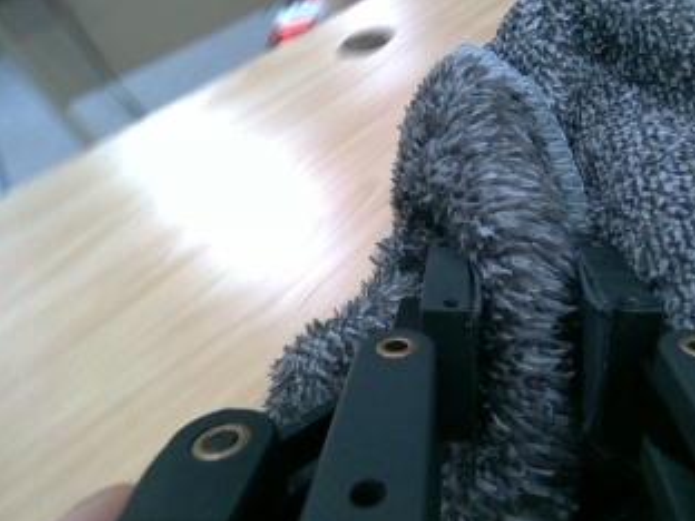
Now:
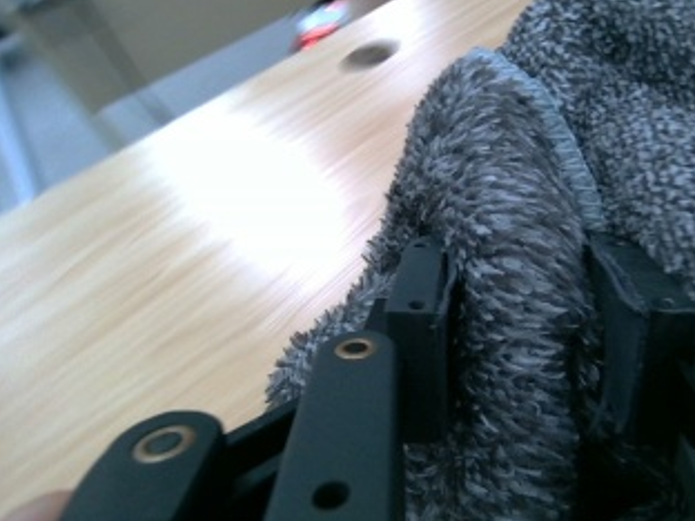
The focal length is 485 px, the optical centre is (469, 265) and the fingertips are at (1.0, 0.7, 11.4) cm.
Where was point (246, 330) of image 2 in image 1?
[247, 321]
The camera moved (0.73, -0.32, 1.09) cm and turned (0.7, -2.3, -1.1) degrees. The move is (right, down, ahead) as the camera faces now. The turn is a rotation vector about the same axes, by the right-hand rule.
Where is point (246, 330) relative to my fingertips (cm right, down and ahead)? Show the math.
Same point in image 1: (247, 321)
Lens distortion: small
Corrected for the turn = (247, 321) rotated by (-0.7, 2.3, 1.1) degrees = (269, 322)
Parallax in x = 269 - 246 = 23 px
Pixels from centre = 269 - 469 = -200 px
Depth = (focal length × move right - pixels from centre × move ahead) / parallax = (485 × 0.73 - (-200) × 1.09) / 23 = (354.05 - (-218)) / 23 = 572.05 / 23 = 24.9 cm
Right of the camera = (x - centre x) × depth / focal length = (246 - 469) × 24.9 / 485 = -11.4 cm
Down from the camera = (y - centre y) × depth / focal length = (330 - 265) × 24.9 / 485 = 3.3 cm
Offset = (right, down, depth) - fingertips = (-11.4, 3.3, 24.9) - (1.0, 0.7, 11.4) = (-12.4, 2.6, 13.5) cm
Would closing now pinch that exact spot? no
